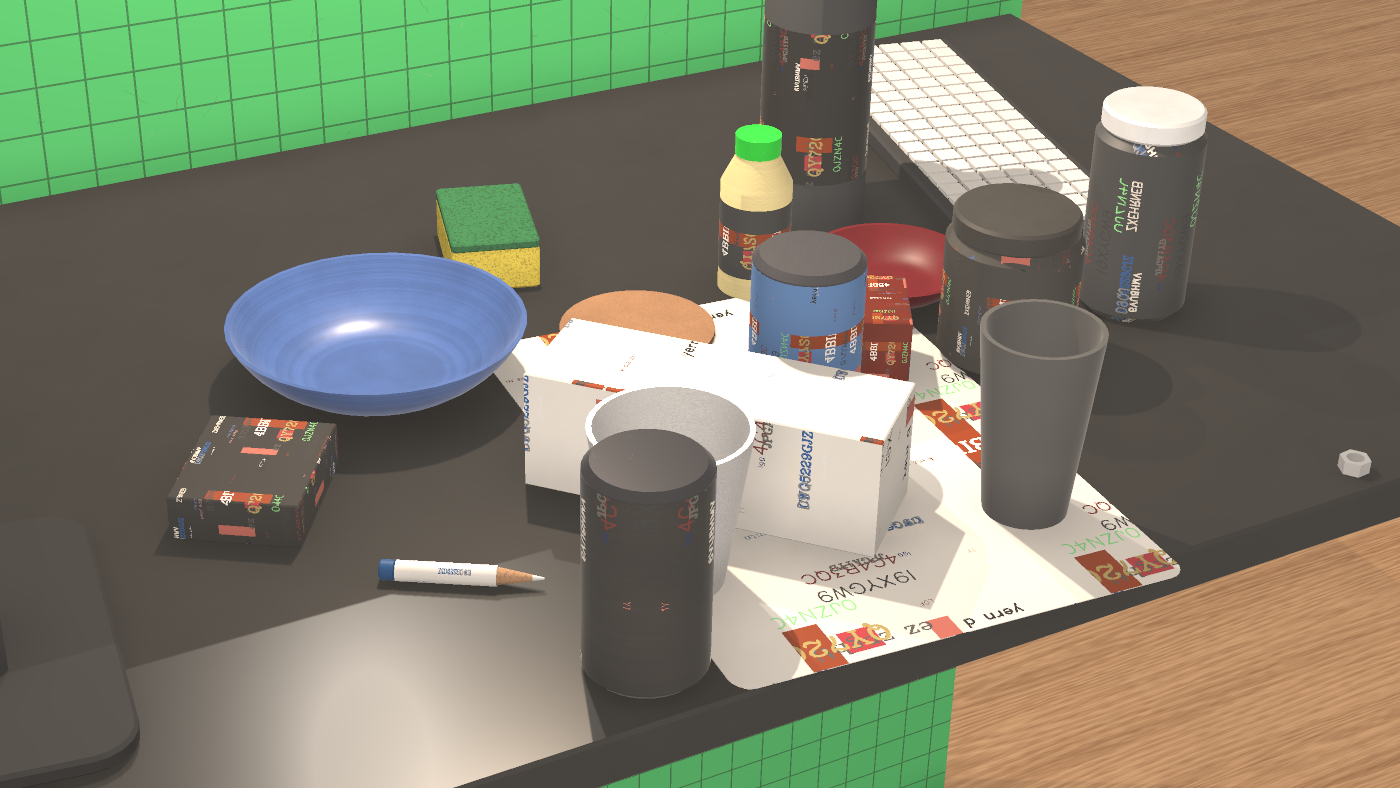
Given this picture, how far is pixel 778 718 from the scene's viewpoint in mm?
1160

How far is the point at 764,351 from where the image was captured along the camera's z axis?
1303 mm

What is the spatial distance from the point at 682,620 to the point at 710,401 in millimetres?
149

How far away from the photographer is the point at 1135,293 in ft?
4.840

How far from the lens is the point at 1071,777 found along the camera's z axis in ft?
8.019

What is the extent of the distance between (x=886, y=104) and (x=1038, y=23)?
107.62 inches

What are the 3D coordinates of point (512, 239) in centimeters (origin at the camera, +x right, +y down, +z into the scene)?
(-12.3, -10.1, 149.7)

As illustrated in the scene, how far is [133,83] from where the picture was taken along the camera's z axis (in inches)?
63.52

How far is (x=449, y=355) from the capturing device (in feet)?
4.668

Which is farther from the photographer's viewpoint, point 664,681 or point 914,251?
point 914,251

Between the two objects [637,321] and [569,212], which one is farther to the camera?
[569,212]

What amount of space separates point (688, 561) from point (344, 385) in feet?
1.214

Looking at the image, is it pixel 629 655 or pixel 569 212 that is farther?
pixel 569 212

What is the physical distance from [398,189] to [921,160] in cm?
38.1

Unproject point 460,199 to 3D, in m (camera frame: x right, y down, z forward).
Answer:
(-0.163, -0.132, 1.548)

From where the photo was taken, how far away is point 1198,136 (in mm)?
1435

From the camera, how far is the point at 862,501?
123.2 cm
